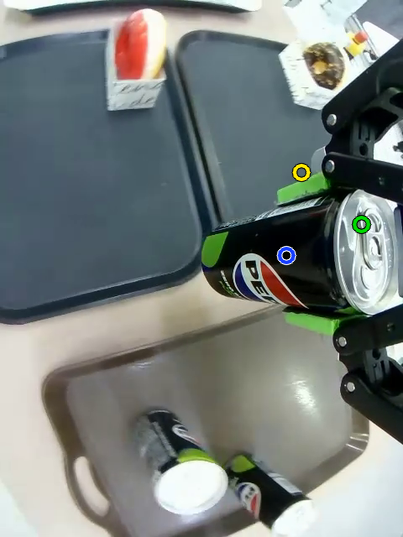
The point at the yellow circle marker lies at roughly 15.2 inches from the camera.
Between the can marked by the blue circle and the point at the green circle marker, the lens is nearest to the point at the green circle marker.
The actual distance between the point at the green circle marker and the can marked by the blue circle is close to 1.4 inches.
